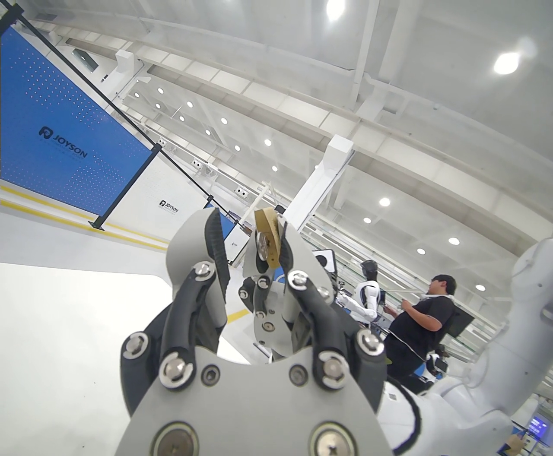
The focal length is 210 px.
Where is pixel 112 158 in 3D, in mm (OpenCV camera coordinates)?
(-1489, -715, 1998)

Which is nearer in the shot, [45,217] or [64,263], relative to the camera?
[64,263]

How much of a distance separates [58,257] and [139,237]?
1534 mm

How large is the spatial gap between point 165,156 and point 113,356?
2640mm

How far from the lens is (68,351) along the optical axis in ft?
0.900

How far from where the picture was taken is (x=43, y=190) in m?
1.649

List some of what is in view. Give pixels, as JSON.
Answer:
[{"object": "padlock", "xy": [270, 242]}]

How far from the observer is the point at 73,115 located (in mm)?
1551

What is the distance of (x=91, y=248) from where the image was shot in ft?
5.825

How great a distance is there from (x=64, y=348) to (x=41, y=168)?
6.867 ft

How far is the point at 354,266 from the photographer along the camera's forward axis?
6.510m

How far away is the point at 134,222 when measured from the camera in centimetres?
269.0

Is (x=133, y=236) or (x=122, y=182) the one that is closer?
(x=122, y=182)

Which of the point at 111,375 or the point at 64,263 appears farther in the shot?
the point at 64,263

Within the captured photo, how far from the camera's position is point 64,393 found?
22.3 centimetres

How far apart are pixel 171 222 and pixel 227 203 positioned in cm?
392.1

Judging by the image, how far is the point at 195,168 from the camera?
7.085 meters

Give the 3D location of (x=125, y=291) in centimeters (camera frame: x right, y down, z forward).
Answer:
(-33.7, 15.1, 50.3)
